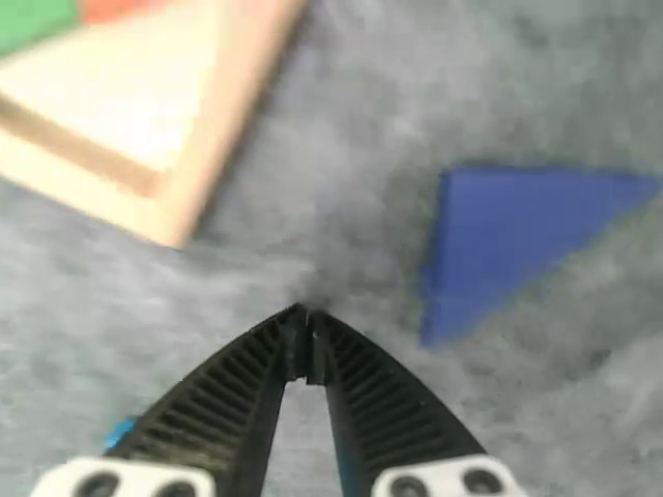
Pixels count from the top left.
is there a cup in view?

no, there isn't one

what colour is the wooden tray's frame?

light tan

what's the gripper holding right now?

nothing, its fingers are empty

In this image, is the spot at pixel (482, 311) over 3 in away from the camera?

yep

